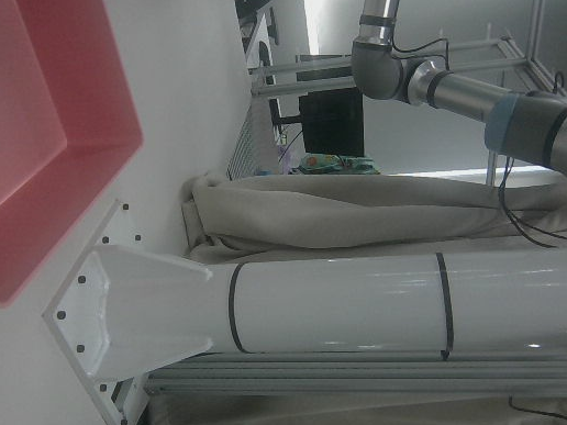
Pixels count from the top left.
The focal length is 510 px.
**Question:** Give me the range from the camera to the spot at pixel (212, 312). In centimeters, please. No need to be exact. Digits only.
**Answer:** 65

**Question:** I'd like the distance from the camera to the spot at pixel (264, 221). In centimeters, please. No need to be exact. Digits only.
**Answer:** 100

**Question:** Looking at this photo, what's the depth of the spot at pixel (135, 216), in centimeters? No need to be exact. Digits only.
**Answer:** 82

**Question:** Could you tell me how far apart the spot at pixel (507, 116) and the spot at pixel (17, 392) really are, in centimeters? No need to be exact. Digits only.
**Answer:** 90

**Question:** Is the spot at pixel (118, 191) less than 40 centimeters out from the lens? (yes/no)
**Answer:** no

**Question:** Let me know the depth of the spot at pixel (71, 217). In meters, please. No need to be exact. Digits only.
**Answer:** 0.48

